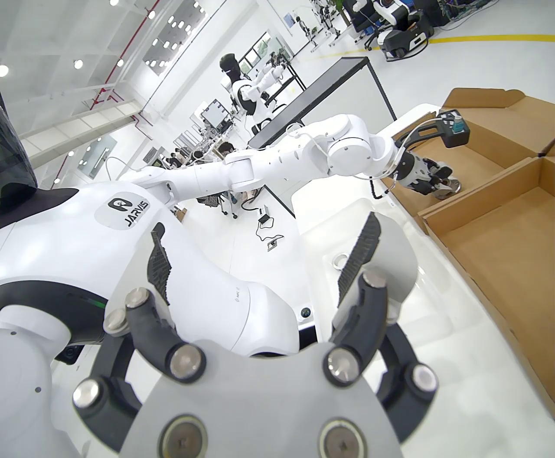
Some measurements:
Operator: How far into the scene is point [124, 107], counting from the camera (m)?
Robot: 5.26 m
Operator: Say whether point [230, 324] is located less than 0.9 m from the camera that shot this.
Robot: yes
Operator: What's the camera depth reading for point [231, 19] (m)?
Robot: 4.15 m
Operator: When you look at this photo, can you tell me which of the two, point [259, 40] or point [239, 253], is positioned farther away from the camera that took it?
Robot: point [259, 40]
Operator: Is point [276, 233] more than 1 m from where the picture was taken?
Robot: yes
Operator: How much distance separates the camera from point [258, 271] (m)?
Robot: 2.11 m
